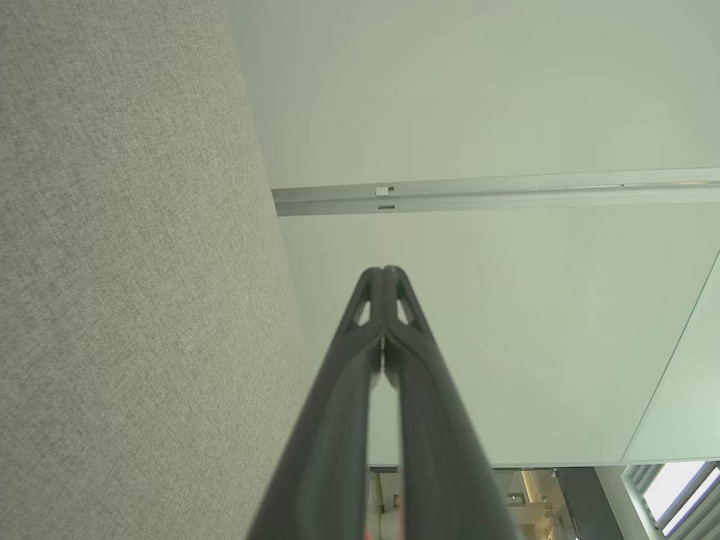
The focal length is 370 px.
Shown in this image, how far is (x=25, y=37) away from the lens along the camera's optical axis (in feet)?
0.456

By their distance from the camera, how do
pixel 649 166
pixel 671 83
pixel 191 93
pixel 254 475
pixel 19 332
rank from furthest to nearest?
1. pixel 649 166
2. pixel 671 83
3. pixel 254 475
4. pixel 191 93
5. pixel 19 332

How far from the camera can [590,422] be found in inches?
42.16

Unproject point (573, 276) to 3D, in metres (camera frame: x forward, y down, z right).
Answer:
(0.811, 0.014, 0.492)

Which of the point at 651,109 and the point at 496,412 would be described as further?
the point at 496,412

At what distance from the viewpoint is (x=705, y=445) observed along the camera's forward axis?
1.070 m

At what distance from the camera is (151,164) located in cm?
21.2

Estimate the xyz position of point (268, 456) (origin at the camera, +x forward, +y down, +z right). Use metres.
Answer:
(0.370, 0.186, -0.090)

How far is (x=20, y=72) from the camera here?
0.138m

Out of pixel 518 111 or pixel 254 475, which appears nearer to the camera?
pixel 254 475

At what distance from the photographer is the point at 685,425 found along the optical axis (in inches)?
40.56

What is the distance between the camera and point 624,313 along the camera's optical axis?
0.852 m

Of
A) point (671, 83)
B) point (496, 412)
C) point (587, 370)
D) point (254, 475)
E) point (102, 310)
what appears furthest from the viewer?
point (496, 412)

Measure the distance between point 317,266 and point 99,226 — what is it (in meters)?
0.694

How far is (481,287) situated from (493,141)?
1.122ft

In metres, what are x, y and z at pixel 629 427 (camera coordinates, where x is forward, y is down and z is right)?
(1.066, 0.480, 0.822)

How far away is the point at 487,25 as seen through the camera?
1.864ft

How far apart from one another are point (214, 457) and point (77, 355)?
150mm

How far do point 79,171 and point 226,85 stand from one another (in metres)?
0.181

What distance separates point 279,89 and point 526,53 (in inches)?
17.11

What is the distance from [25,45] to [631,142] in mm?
834

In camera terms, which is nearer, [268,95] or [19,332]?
[19,332]

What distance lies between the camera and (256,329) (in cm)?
35.3
